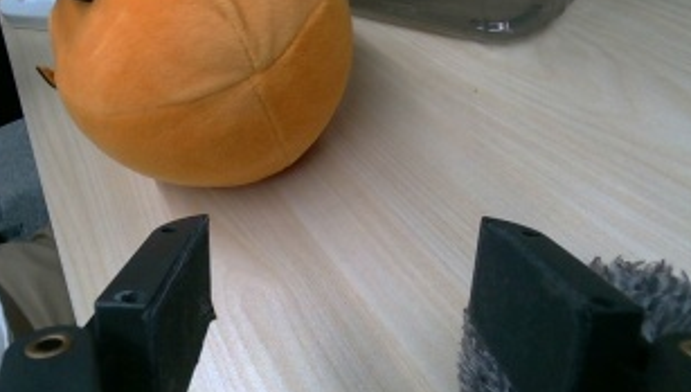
**Range to the surface at (226, 289)?
A: 40.5 cm
B: 19.4 cm**
B

**Compute the depth of the surface at (532, 257) in camera coordinates.
A: 4.1 cm
B: 8.4 cm
C: 17.1 cm**
B

**Roughly how far is the surface at (532, 257) from the surface at (597, 12) in the actual scene?
A: 20.6 cm
B: 12.9 cm**
A

**From the camera's viewpoint, is the surface at (500, 352) closer in than the surface at (597, 12)?
A: No
B: Yes**
B

**What depth would a depth sensor at the camera report for the surface at (345, 165)?
A: 22.1 cm
B: 11.6 cm**
A

